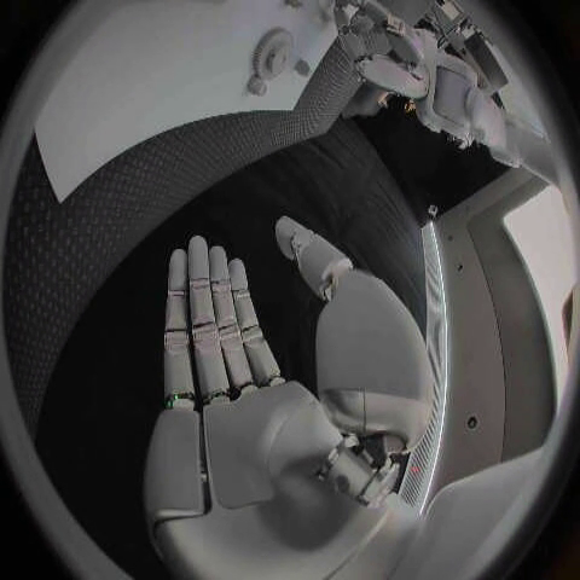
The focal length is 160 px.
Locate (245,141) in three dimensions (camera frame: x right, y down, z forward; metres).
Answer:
(-0.072, -0.215, 0.244)

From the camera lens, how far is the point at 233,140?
216 mm

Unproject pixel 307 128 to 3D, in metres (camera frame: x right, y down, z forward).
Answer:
(0.069, -0.406, 0.415)

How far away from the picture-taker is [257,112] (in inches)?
8.04

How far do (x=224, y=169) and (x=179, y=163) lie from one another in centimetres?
11.1

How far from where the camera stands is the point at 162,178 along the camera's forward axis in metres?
0.148

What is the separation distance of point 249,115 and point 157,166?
153 millimetres

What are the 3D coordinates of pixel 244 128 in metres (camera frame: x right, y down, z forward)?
(-0.067, -0.213, 0.213)

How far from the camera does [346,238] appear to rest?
3.467 ft

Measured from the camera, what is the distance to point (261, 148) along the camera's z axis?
307mm

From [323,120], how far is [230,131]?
438mm

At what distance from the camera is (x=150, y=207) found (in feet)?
0.520

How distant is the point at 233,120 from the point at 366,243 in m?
1.245

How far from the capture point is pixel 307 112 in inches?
12.82

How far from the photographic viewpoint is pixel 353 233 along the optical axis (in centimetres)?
112.0

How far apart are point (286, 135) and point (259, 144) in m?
0.119

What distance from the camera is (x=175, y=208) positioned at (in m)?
0.212
